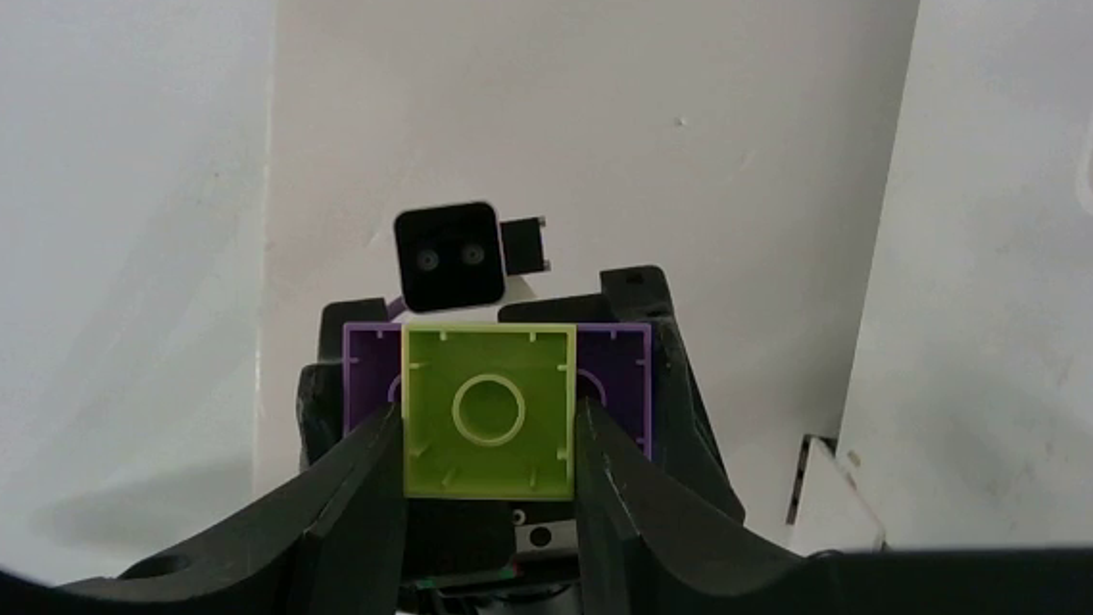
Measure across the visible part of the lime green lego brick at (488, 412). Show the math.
True size ≈ 3.2 cm
Edges: (488, 325), (488, 498)
Size in the image = 498 - 325 = 173 px
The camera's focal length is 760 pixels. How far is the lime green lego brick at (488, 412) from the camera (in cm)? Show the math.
Distance = focal length × true size / size in the image = 760 × 3.2 / 173 = 14.1 cm
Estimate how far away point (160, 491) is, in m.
0.834
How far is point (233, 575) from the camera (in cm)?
6.7
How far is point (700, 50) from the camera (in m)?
0.663
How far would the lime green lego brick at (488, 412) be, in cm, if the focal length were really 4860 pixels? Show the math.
Distance = focal length × true size / size in the image = 4860 × 3.2 / 173 = 89.9 cm
